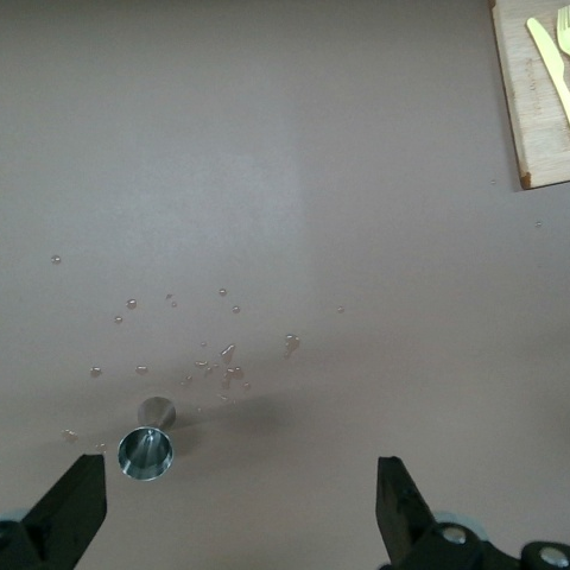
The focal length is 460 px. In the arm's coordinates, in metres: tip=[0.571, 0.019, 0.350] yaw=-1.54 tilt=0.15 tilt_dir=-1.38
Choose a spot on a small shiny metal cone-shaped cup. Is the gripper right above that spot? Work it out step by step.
Small shiny metal cone-shaped cup: at (145, 450)
Where the gripper would land: (218, 325)
Offset right in the picture ≈ -0.071 m
Offset up in the picture ≈ -0.099 m
Picture right, in the arm's axes = (cos(yaw), sin(yaw)) = (cos(-1.54), sin(-1.54)) = (0.031, -1.000)
Picture up, in the arm's axes = (-sin(yaw), cos(yaw)) = (1.000, 0.031)
Move = offset right * picture right + offset up * picture up = -0.071 * (0.031, -1.000) + (-0.099) * (1.000, 0.031) = (-0.101, 0.068) m
New position = tip + move = (0.571, 0.019) + (-0.101, 0.068) = (0.470, 0.087) m
Distance to move = sqrt((-0.101)^2 + 0.068^2) = 0.122 m
Lined up (within 0.02 m)? 0.122 >= 0.02, so no
